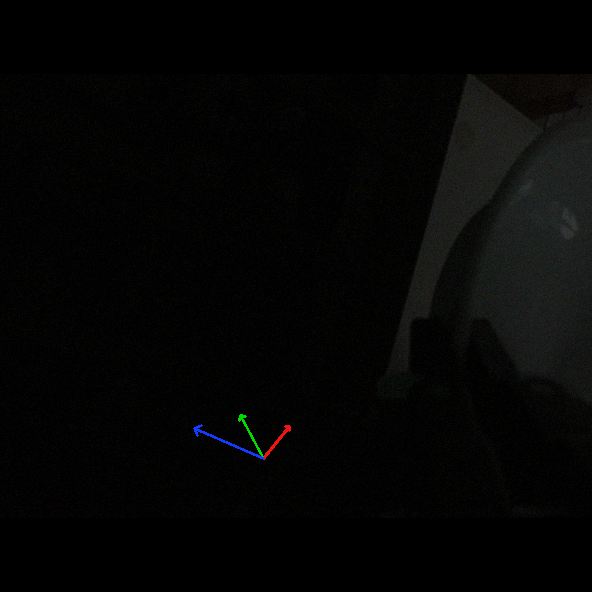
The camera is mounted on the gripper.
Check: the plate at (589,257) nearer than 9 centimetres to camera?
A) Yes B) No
B
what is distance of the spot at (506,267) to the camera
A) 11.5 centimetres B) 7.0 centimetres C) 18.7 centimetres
C
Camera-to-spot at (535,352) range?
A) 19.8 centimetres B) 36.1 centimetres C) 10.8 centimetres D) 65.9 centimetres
A
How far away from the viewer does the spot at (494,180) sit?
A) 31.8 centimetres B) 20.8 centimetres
A
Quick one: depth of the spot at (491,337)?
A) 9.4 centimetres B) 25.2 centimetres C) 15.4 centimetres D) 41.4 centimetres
C
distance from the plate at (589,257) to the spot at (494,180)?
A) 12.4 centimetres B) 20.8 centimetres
A
